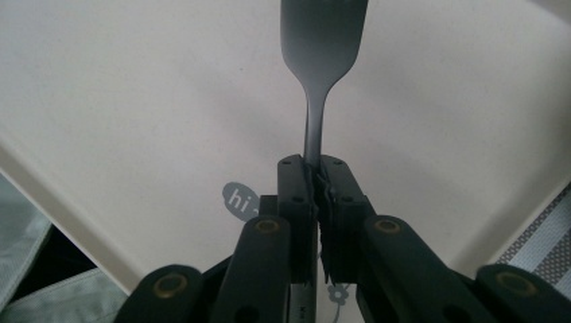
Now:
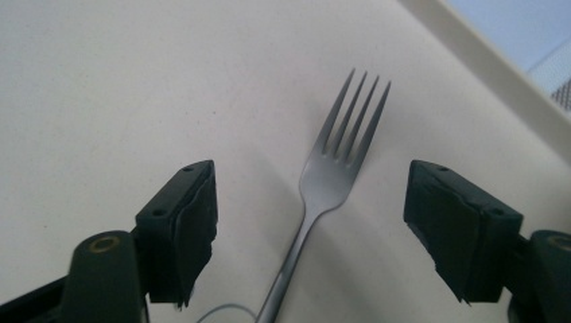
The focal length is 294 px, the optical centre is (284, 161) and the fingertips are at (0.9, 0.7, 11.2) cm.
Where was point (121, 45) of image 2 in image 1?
[142, 32]
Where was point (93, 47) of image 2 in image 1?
[120, 42]
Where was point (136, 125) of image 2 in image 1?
[181, 99]
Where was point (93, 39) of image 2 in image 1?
[117, 35]
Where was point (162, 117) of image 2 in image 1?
[199, 86]
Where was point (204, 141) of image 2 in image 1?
[240, 96]
